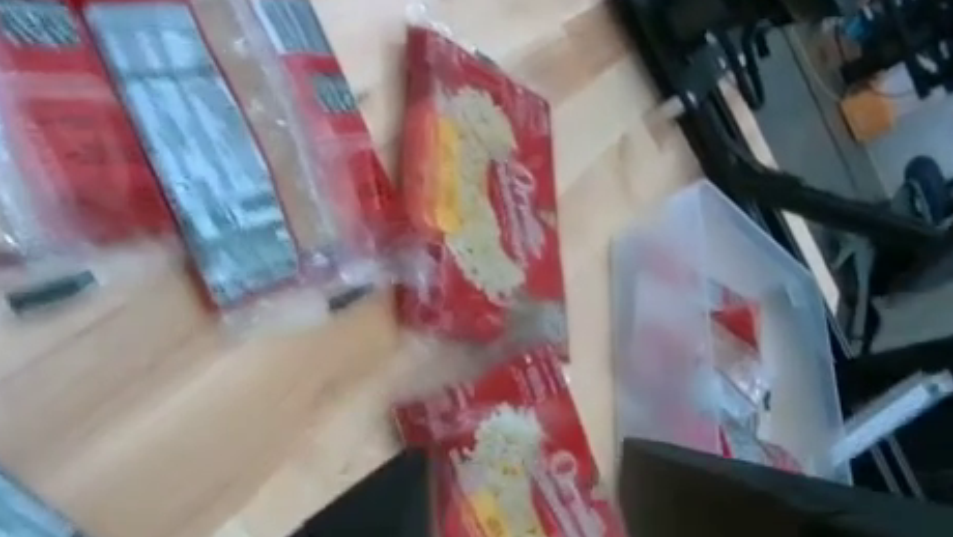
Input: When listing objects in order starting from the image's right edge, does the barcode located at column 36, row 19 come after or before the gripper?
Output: after
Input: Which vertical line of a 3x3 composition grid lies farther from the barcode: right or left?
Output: right
